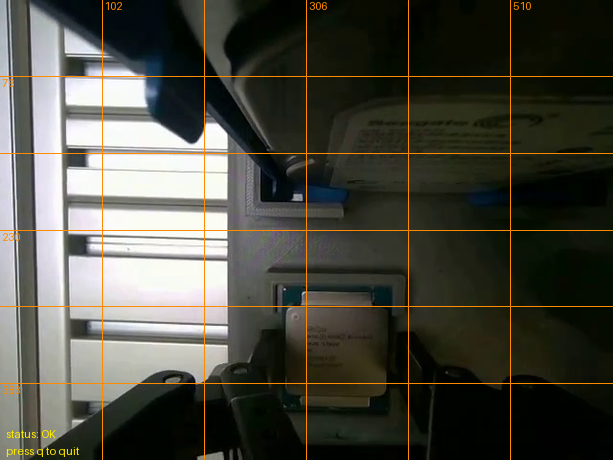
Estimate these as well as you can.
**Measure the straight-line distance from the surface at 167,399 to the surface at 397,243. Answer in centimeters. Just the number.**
10.9

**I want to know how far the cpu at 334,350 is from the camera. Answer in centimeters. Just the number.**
15.3

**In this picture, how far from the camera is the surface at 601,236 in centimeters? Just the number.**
15.9

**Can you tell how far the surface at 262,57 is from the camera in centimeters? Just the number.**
3.1

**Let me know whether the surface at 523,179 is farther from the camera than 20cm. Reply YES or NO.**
NO

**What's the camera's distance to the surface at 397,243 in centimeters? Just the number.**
16.2

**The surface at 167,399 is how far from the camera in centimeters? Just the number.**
9.0

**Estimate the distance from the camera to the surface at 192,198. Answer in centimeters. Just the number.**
17.1

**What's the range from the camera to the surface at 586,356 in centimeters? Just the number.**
16.3

